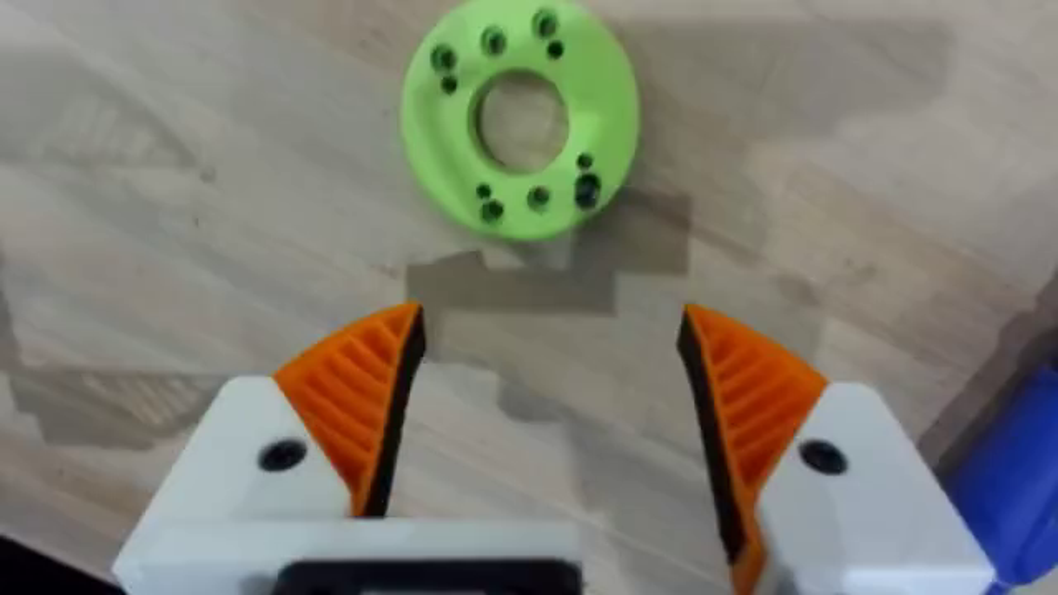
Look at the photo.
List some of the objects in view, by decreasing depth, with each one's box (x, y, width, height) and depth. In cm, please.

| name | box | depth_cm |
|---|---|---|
| blue plastic object | [946, 367, 112, 218] | 25.7 |
| green plastic ring | [402, 0, 238, 240] | 21.6 |

